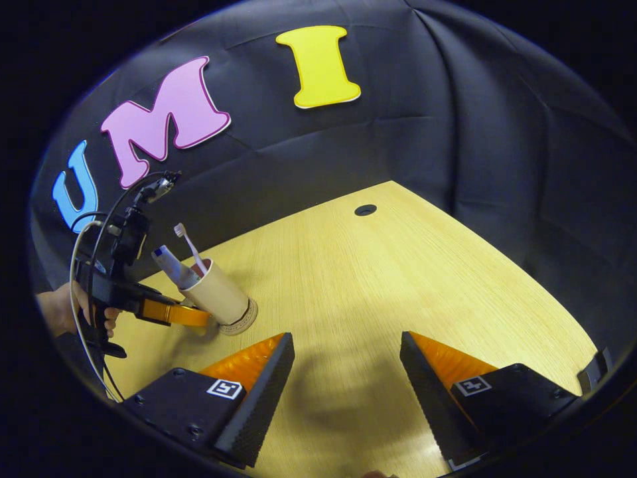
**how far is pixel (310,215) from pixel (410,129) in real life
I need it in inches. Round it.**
~15 inches

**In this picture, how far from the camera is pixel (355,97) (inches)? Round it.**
About 16 inches.

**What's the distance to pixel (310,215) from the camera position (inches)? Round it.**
22 inches, roughly.

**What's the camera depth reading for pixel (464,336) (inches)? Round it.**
Roughly 7 inches.

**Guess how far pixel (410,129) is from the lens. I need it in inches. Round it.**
Close to 19 inches.

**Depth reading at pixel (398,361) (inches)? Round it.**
7 inches.

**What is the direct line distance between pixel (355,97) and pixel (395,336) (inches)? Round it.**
I'd say 22 inches.

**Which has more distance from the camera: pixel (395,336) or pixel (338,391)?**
Pixel (395,336) is the farther one.

